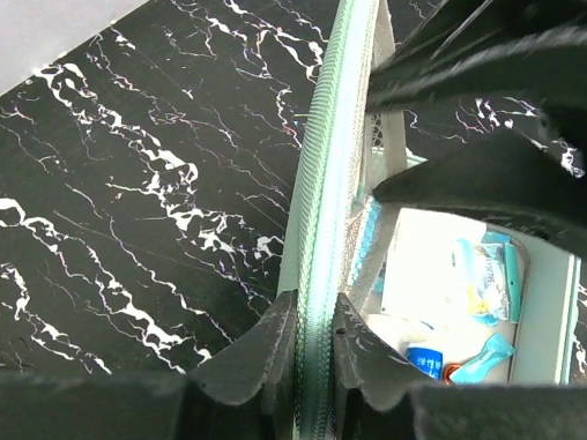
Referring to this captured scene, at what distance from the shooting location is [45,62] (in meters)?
0.51

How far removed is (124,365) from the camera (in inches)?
15.80

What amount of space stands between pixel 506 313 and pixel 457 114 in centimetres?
24.3

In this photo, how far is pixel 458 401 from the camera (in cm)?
3.2

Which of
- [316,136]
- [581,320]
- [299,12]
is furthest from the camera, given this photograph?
[299,12]

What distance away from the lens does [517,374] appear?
38.9 cm

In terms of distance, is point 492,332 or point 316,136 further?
point 492,332

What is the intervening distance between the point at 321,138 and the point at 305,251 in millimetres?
37

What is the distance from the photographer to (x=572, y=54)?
0.12 meters

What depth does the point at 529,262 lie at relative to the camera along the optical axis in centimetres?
42.0

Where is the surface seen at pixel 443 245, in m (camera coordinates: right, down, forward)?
(0.139, 0.024, 0.410)

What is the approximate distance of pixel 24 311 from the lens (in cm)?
41.5

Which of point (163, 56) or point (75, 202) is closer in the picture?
point (75, 202)

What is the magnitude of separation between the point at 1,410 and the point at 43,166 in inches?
19.62

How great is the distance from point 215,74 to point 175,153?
10.9 cm

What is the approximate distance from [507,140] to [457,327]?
23.5 cm

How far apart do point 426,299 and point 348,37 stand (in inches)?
11.71

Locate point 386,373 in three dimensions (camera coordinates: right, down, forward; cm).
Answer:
(1.7, 2.8, 7.9)

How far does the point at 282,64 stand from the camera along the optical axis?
53.6 centimetres

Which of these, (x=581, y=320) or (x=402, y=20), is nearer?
(x=581, y=320)

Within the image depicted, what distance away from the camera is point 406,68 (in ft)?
0.59

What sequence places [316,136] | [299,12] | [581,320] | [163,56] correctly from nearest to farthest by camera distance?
[316,136] < [581,320] < [163,56] < [299,12]

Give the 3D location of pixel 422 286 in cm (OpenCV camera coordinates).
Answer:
(11.7, 6.1, 39.9)
